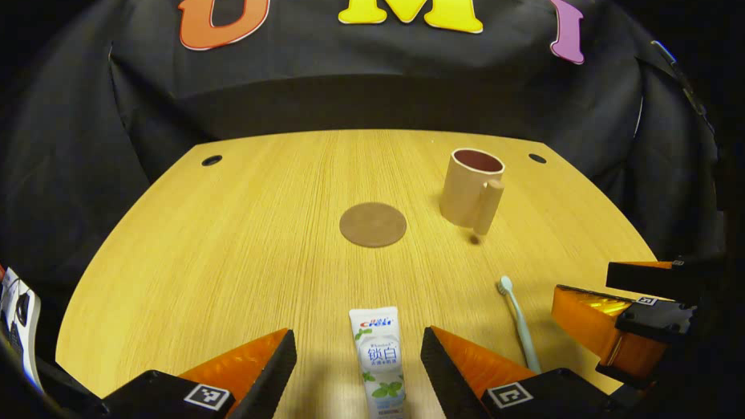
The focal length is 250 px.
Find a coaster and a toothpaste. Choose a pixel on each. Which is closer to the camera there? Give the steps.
Coaster: at (373, 224), depth ≈ 31.4 cm
Toothpaste: at (378, 375), depth ≈ 15.8 cm
Comparison: 15.8 < 31.4
Closer to the camera: toothpaste
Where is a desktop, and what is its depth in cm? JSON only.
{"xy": [236, 242], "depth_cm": 28.4}
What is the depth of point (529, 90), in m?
0.498
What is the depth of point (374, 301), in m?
0.231
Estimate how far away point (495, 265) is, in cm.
26.4
